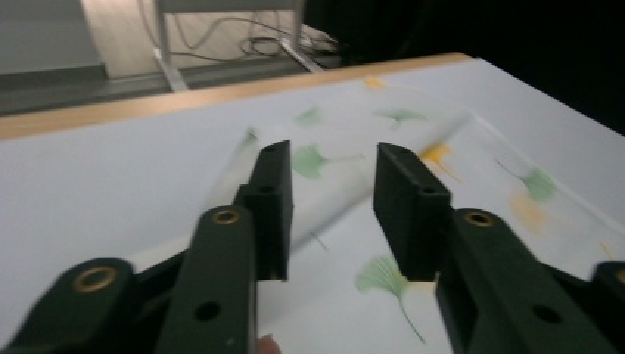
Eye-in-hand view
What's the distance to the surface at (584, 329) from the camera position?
Looks like 0.047m.

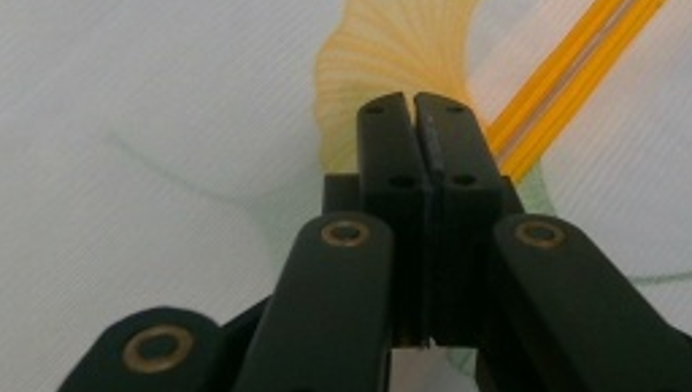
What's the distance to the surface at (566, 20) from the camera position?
Looks like 0.118m.

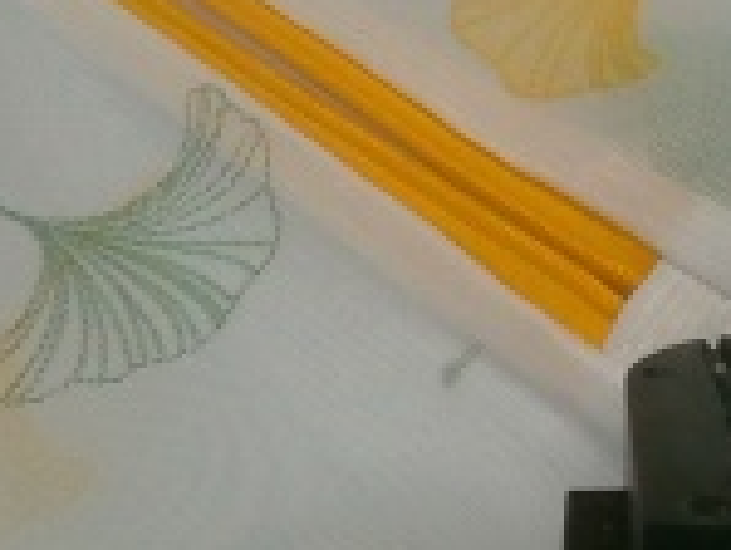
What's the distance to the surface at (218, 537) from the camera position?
Looks like 0.131m.

